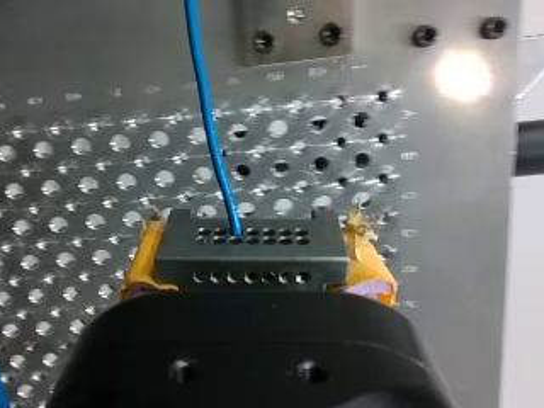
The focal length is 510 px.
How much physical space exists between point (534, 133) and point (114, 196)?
22.7cm

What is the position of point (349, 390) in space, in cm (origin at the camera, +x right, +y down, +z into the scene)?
(1.0, 2.5, 6.9)

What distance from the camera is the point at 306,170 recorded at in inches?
10.16

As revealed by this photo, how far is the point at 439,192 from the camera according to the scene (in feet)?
0.85

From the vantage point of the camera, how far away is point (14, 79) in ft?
0.82

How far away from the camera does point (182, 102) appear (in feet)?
0.82

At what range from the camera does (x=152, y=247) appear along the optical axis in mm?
126

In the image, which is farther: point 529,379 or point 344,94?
point 529,379

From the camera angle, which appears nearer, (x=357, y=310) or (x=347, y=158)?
(x=357, y=310)

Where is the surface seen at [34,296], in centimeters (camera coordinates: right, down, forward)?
(-13.4, 5.2, 28.2)

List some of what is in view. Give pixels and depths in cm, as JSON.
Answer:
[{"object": "connector", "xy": [249, 247], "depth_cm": 11.9}]

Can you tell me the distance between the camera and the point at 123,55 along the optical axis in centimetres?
24.5

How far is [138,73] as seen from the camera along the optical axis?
247 mm

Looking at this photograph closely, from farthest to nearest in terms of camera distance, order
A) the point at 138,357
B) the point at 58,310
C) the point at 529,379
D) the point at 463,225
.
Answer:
the point at 529,379 > the point at 58,310 > the point at 463,225 > the point at 138,357

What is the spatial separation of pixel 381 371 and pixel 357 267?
52 millimetres

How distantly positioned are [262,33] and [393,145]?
8.3cm

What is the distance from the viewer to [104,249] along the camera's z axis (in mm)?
272

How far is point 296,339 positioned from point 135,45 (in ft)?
0.67
